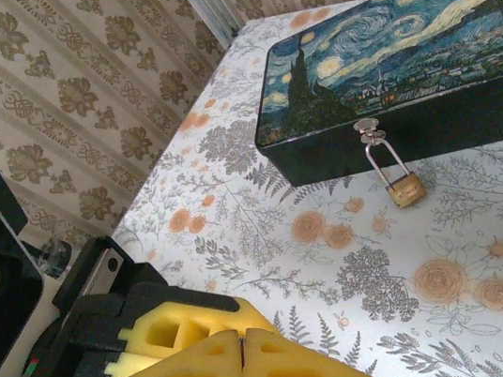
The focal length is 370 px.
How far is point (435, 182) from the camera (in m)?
0.360
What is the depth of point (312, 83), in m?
0.402
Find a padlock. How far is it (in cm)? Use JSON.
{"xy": [406, 191], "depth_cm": 35.3}
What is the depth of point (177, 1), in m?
0.722
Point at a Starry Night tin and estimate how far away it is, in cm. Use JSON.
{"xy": [423, 58], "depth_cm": 33.0}
